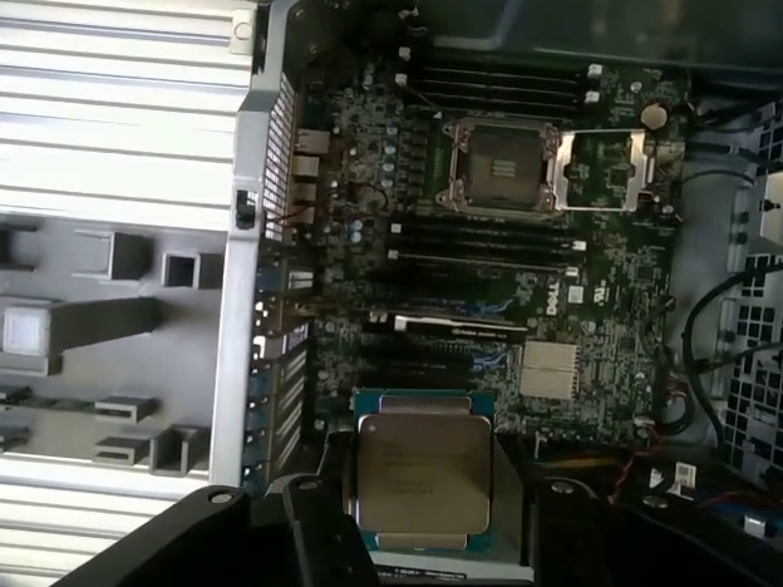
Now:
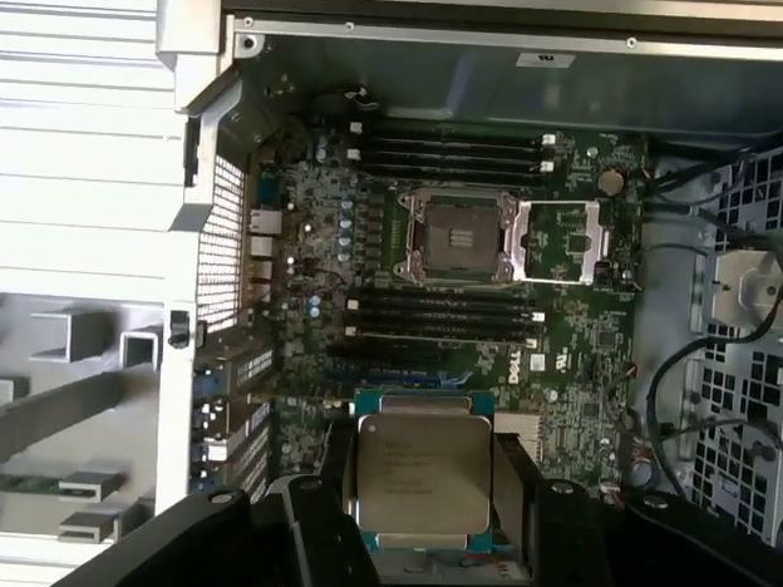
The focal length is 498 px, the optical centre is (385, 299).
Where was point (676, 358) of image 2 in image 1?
[714, 294]
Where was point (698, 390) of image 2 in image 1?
[733, 329]
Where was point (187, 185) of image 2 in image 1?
[254, 72]
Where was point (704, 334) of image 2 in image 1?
[741, 270]
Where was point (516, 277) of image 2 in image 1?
[558, 207]
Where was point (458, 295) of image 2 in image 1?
[499, 224]
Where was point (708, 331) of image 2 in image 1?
[746, 265]
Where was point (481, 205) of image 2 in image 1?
[524, 136]
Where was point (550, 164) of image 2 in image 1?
[595, 95]
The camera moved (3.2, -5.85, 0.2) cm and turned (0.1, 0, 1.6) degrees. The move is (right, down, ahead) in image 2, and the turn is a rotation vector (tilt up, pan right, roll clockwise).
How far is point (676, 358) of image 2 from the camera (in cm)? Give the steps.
Same point in image 1: (714, 294)
Lens distortion: small
Without the rotation = (714, 294) rotated by (-0.1, 0, -1.6) degrees = (714, 286)
Shift in y = 286 - 358 = -72 px
Pixels from centre = 286 - 299 = -13 px
Depth = (focal length * move down - pixels from centre * move ahead) / shift = (498 * (-5.85) - (-13) * 0.2) / (-72) = (-2913.3 - (-2.6)) / (-72) = -2910.7 / (-72) = 40.4 cm
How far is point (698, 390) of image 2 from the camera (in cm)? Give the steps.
Same point in image 1: (733, 329)
Lens distortion: small
Without the rotation = (733, 329) rotated by (-0.1, 0, -1.6) degrees = (734, 320)
Shift in y = 320 - 390 = -70 px
Pixels from centre = 320 - 299 = 21 px
Depth = (focal length * move down - pixels from centre * move ahead) / shift = (498 * (-5.85) - 21 * 0.2) / (-70) = (-2913.3 - 4.2) / (-70) = -2917.5 / (-70) = 41.7 cm
